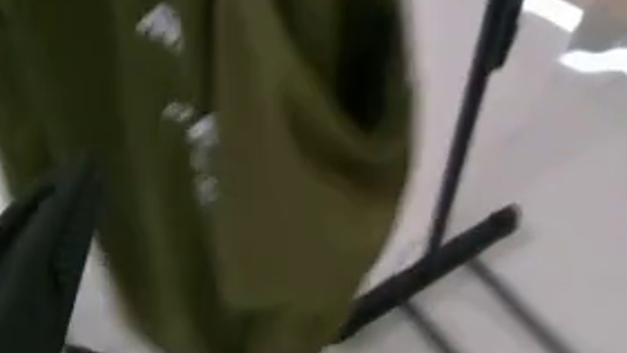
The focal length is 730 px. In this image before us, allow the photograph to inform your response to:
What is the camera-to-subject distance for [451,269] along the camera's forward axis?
118.2 cm

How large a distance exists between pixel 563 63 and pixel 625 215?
390mm

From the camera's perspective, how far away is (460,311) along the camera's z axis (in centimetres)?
113.8

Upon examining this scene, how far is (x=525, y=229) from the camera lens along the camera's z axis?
1244 millimetres

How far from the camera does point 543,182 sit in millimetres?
1310

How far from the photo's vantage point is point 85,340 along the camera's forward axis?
1085mm

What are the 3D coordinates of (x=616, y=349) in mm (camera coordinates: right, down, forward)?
(469, 267, 1103)

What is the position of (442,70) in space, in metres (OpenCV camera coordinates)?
(0.266, -0.219, 1.489)

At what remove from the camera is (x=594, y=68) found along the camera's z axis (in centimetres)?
149.4

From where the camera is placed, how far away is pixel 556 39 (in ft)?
5.064

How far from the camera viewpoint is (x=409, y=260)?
119.8cm

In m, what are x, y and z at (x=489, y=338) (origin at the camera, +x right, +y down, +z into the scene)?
(0.272, 0.250, 1.108)

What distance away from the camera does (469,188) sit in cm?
129.8
